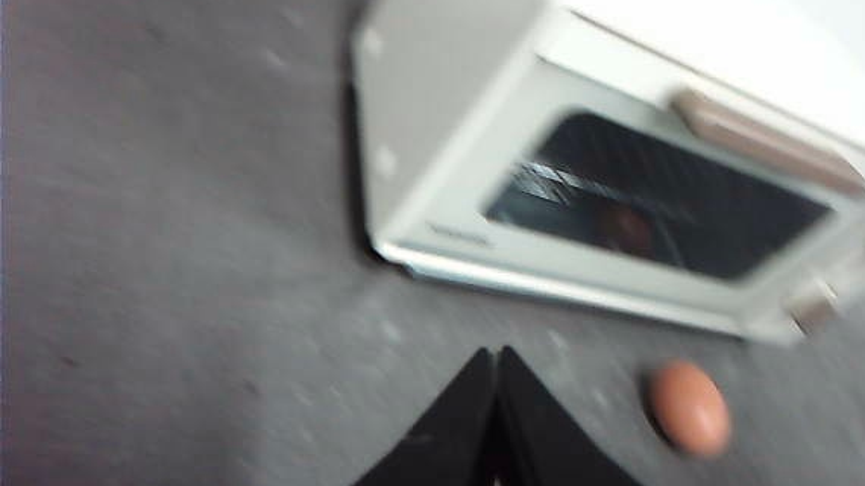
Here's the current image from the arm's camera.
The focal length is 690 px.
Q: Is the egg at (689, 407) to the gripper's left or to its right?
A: right
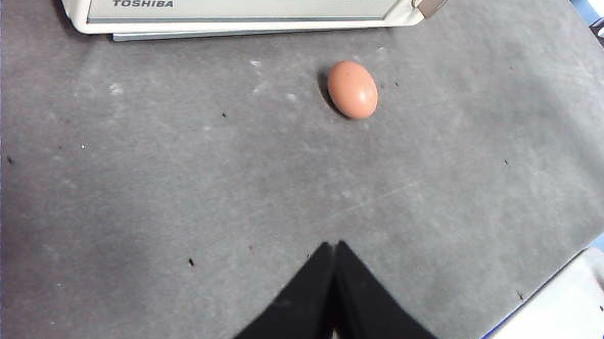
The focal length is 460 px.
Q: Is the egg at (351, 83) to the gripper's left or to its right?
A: right
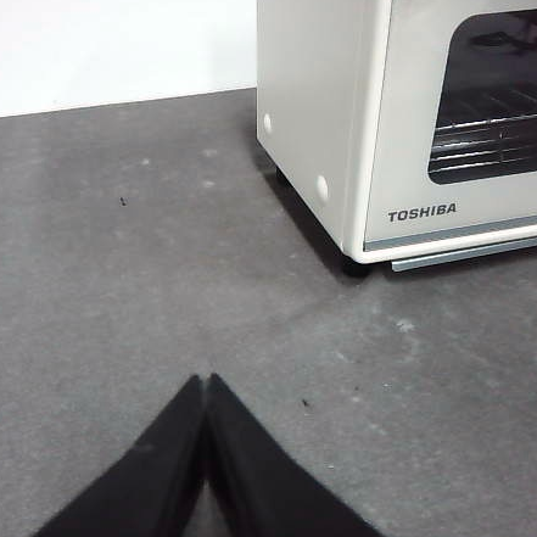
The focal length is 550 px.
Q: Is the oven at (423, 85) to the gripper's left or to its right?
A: right
